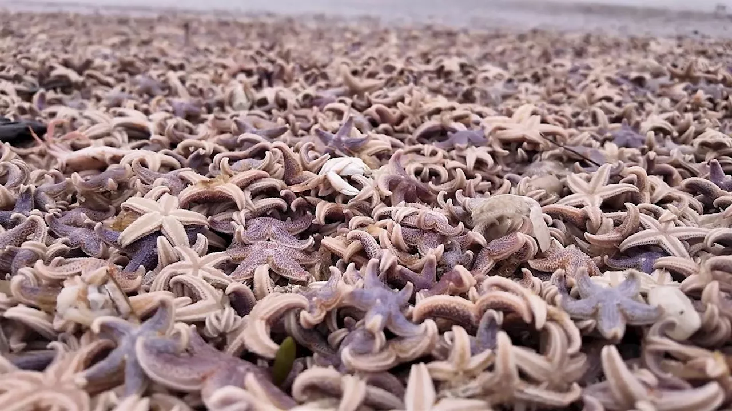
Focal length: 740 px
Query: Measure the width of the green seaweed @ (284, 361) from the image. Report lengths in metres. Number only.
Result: 0.016
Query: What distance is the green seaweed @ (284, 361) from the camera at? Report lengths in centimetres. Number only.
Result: 58.8
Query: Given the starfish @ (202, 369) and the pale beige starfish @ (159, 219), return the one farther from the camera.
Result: pale beige starfish
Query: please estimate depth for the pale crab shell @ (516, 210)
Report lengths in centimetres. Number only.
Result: 74.0
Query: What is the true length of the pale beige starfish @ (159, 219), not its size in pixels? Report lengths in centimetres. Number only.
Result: 8.4
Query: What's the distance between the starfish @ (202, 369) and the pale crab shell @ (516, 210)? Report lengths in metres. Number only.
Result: 0.345
